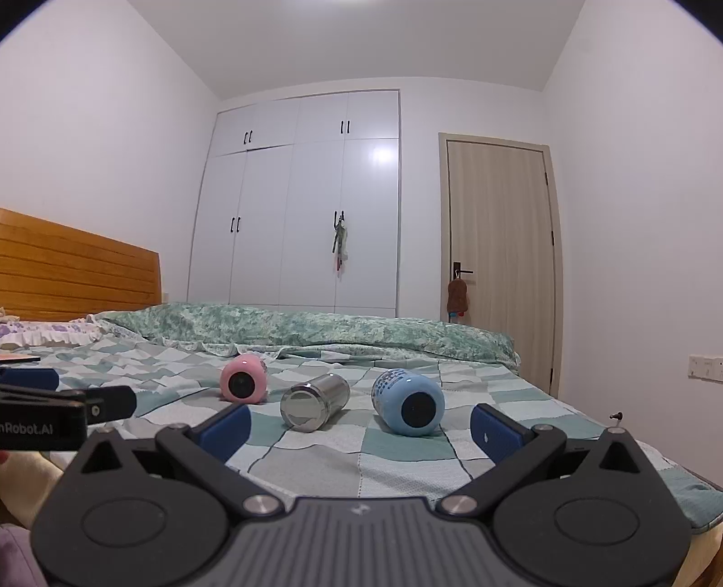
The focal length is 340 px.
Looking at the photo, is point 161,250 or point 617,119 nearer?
point 617,119

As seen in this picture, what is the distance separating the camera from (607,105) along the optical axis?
1.360 meters

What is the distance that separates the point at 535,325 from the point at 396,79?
90.08 inches

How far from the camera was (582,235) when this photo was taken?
6.198 feet

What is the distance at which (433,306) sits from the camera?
2.236 meters

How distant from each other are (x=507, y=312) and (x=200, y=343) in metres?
1.903

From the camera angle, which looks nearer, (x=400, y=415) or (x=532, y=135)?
(x=400, y=415)

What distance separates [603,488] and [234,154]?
307.4 cm

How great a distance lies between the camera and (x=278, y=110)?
2.601 meters

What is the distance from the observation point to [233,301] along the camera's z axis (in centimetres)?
245.0

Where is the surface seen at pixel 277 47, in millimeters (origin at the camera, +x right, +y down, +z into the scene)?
(-672, -2013, 2133)

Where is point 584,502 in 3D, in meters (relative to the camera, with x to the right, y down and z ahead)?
(0.043, 0.039, 0.045)

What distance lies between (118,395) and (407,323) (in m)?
1.093

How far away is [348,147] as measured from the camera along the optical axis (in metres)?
2.455

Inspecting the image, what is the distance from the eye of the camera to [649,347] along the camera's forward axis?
1.146m

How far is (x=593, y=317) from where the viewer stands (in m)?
1.739

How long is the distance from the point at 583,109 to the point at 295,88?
2342mm

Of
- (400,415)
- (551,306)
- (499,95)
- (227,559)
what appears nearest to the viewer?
(227,559)

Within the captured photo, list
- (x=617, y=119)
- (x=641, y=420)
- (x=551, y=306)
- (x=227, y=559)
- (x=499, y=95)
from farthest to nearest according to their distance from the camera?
(x=499, y=95)
(x=551, y=306)
(x=617, y=119)
(x=641, y=420)
(x=227, y=559)

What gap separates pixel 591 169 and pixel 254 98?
111.23 inches

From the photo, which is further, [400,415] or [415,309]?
[415,309]

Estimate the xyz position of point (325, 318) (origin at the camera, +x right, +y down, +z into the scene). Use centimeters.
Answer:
(-13.2, 9.0, 122.9)

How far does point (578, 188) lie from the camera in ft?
6.223
